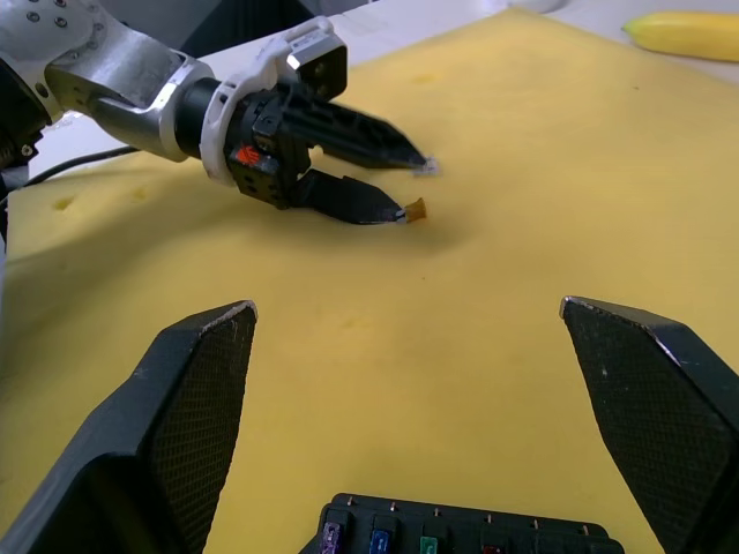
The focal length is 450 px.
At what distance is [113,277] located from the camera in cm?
27.2

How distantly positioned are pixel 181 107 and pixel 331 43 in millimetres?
96

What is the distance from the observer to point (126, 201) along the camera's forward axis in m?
0.32

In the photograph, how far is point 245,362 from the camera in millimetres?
98

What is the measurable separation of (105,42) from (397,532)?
28.0 cm

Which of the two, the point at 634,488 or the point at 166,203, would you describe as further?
the point at 166,203

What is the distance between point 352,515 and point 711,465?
0.11 metres

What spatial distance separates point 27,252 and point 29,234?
20 millimetres

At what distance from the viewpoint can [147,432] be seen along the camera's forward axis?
0.06 meters

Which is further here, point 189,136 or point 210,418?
point 189,136

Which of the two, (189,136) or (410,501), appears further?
(189,136)

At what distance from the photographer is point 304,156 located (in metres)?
0.26

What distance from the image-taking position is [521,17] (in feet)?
1.52

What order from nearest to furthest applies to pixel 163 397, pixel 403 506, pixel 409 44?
pixel 163 397 → pixel 403 506 → pixel 409 44

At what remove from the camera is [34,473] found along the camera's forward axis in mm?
195

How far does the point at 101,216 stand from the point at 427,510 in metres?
0.29

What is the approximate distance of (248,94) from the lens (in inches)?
9.62

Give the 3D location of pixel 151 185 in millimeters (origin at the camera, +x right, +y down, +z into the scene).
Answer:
(-158, -64, 333)

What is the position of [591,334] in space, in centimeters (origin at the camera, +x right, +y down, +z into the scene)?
(4.6, 1.3, 9.3)

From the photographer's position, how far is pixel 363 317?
0.23m

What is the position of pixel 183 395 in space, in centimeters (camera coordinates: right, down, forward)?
(-2.6, 1.8, 6.5)

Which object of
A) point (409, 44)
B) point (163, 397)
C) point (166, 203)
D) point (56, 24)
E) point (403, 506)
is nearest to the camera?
point (163, 397)

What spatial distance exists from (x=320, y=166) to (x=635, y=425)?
268mm
